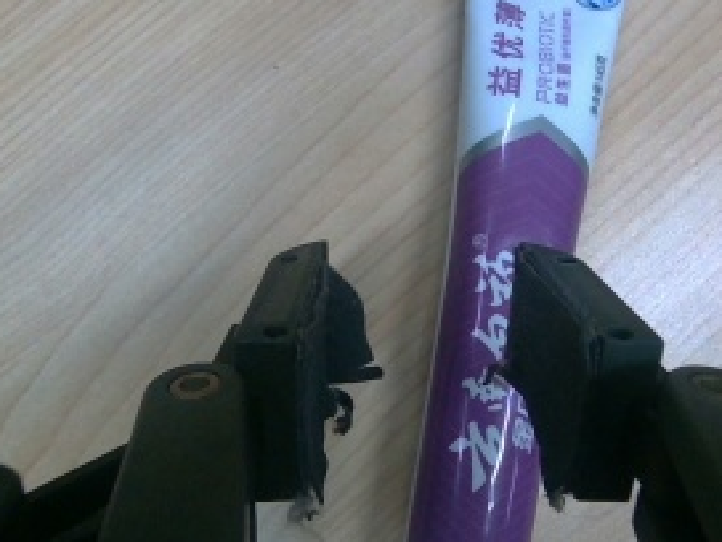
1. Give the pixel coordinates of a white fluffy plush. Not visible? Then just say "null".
null
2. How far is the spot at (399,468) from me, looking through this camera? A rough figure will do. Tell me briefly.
Its depth is about 15 centimetres.
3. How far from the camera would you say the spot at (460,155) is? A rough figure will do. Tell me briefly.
About 14 centimetres.
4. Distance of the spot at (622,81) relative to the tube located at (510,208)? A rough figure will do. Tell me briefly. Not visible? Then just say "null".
I get 6 centimetres.
